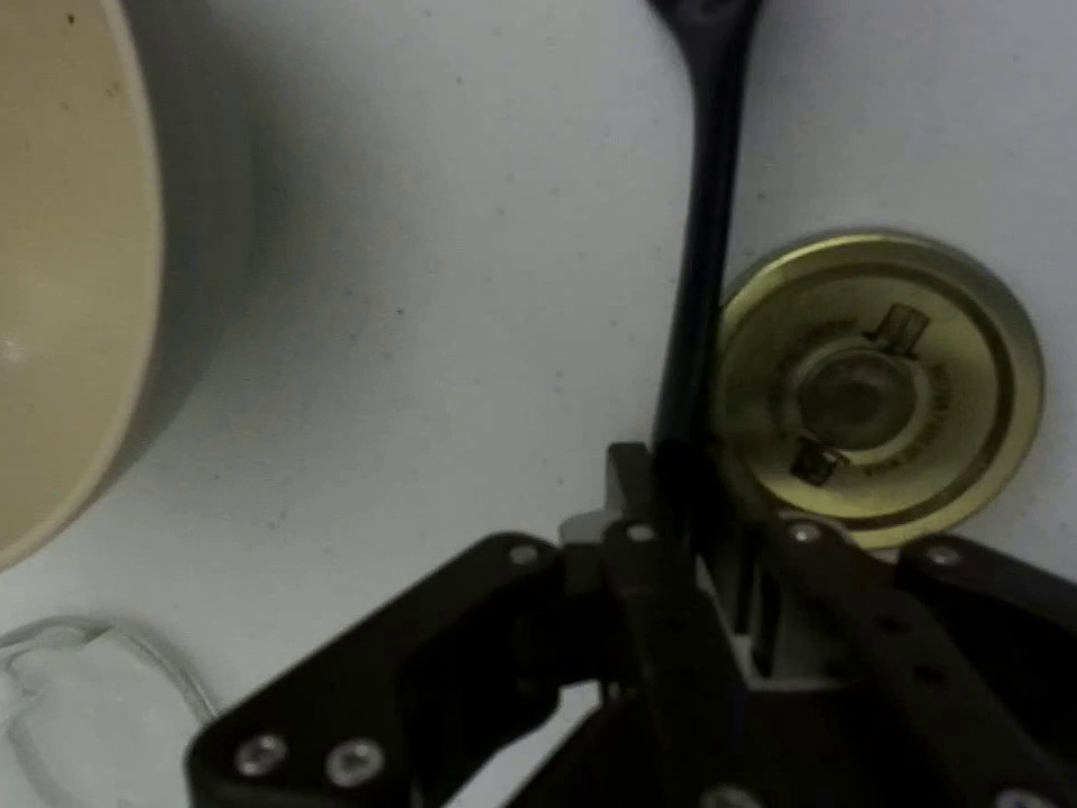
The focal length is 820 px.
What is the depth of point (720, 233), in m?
0.163
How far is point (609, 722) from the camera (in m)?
0.091
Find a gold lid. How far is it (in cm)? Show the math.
Pixel: (944, 450)
Edges: (719, 329), (1032, 443)
Span in the image = √((1032 - 719)² + (443 - 329)²) = 333 px
Real span ≈ 6.4 cm
Depth = focal length · real span / span in the image = 820 · 6.4 / 333 = 15.8 cm
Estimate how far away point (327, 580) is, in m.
0.214
